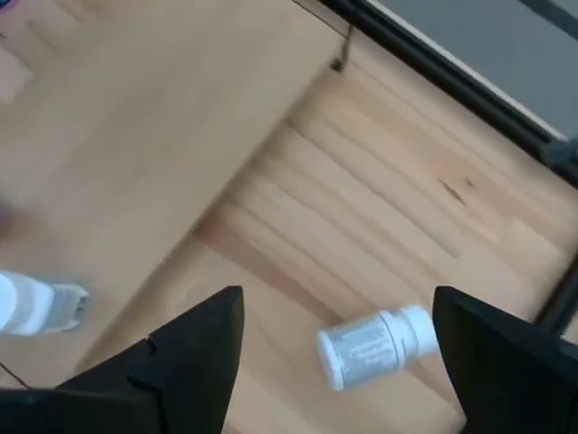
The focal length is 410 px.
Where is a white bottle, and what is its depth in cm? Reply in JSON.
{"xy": [374, 345], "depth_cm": 33.7}
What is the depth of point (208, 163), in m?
0.36
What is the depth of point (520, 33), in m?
1.43
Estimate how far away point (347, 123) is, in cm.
41.7
